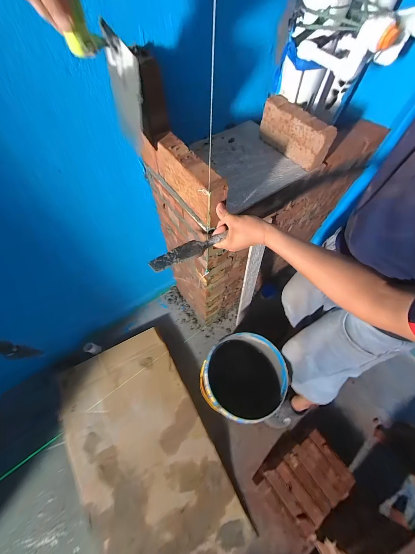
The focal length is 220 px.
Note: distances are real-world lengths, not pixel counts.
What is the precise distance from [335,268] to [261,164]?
411 millimetres

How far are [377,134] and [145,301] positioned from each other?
1.263 meters

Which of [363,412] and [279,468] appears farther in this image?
[363,412]

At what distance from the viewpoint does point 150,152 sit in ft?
1.763

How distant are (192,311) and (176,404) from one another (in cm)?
48.1

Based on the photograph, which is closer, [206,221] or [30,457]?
[206,221]

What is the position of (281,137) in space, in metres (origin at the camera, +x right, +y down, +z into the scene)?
(0.214, -0.405, 0.631)

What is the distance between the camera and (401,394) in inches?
43.67

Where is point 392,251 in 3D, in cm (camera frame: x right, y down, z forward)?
(26.5, -3.6, 31.0)

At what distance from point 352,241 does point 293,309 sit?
60.0 centimetres

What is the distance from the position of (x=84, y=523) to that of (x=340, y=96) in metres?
1.899

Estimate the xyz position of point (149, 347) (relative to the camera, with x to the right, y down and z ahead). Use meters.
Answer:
(-0.309, 0.374, 1.150)

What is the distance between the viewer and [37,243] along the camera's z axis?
73.2cm

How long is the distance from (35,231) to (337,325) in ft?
3.158

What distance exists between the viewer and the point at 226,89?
0.644m

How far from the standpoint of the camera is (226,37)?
0.552m

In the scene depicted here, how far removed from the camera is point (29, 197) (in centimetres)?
69.6

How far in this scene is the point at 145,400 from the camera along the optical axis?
3.481 ft

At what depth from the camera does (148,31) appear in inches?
16.95

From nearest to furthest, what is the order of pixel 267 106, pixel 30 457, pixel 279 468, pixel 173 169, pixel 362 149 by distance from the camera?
pixel 173 169 < pixel 267 106 < pixel 362 149 < pixel 279 468 < pixel 30 457

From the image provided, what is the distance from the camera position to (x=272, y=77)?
2.167 ft

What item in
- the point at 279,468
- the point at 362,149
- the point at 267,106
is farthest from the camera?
the point at 279,468

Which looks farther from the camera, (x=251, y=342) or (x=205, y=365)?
(x=251, y=342)
